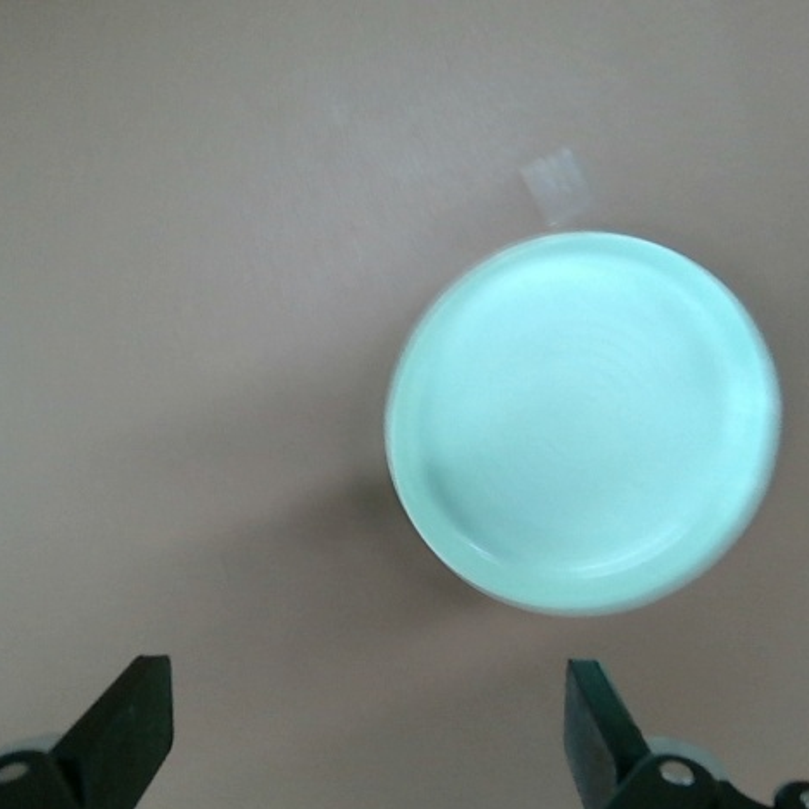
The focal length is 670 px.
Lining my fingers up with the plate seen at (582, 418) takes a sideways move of 0.095 metres right.
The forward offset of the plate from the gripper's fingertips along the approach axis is 0.175 metres.
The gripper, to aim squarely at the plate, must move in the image up.
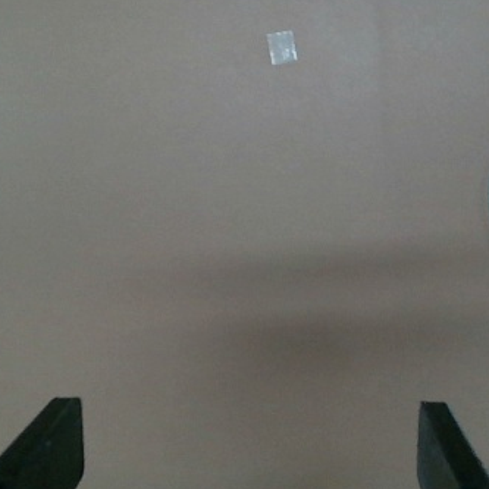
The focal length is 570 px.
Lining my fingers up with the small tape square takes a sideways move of 0.003 metres right.
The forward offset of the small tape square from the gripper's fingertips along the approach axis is 0.393 metres.
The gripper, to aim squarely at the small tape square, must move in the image up.
